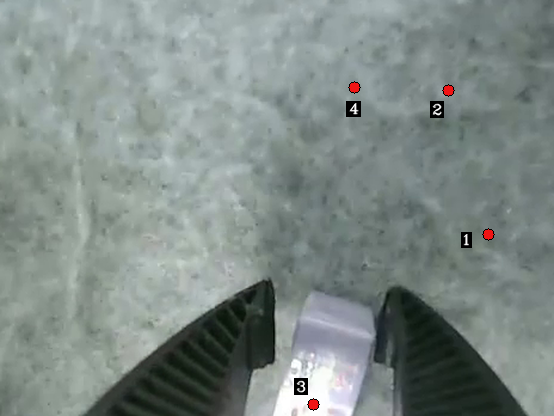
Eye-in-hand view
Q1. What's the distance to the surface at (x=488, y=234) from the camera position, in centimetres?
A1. It's about 11.3 centimeters away.

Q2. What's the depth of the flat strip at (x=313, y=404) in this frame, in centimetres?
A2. Looks like 11.7 centimeters.

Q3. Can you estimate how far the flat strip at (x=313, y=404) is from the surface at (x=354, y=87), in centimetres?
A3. That's roughly 6.9 centimeters.

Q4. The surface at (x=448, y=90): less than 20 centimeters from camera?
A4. yes

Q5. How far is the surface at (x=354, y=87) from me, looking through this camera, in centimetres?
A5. Around 11.5 centimeters.

